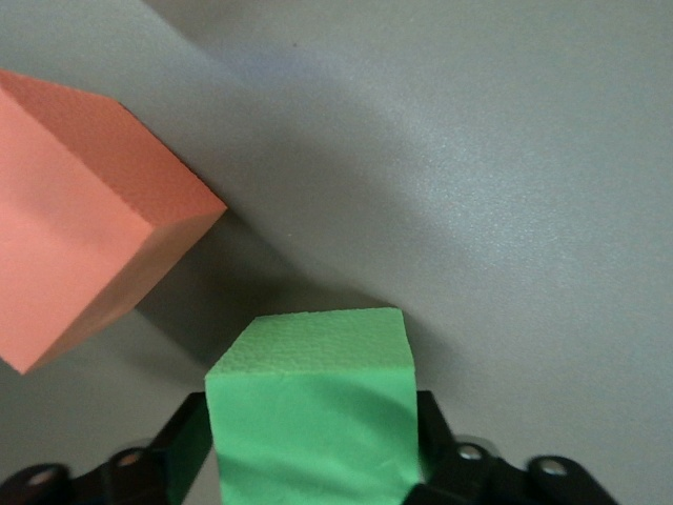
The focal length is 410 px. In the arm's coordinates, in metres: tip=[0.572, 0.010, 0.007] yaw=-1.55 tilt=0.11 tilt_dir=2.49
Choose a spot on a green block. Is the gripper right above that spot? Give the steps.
Green block: at (310, 416)
Going straight down, the gripper lands at: (312, 402)
Offset right in the picture ≈ 0.005 m
Offset up in the picture ≈ 0.024 m (measured parallel to the ground, though from here the point appears below the landing spot)
Picture right, in the arm's axes = (cos(yaw), sin(yaw)) = (cos(-1.55), sin(-1.55)) = (0.021, -1.000)
Picture up, in the arm's axes = (-sin(yaw), cos(yaw)) = (1.000, 0.021)
Move = offset right × picture right + offset up × picture up = 0.005 × (0.021, -1.000) + 0.024 × (1.000, 0.021) = (0.024, -0.004) m
Goal = tip + move = (0.572, 0.010) + (0.024, -0.004) = (0.596, 0.006) m
Distance to move = √(0.024² + (-0.004)²) = 0.024 m
Lined up (within 0.02 m)? 0.024 ≥ 0.02, so no
